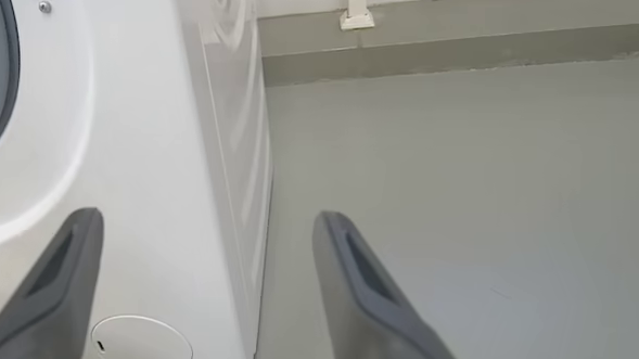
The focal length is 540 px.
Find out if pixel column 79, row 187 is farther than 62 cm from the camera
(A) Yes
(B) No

(B)

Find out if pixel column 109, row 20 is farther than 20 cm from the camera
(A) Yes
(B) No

(A)

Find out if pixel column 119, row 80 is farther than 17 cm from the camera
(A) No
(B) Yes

(B)

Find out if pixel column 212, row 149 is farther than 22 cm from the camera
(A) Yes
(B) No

(A)

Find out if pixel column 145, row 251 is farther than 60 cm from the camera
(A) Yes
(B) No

(B)

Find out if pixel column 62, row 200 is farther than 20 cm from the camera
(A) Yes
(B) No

(A)

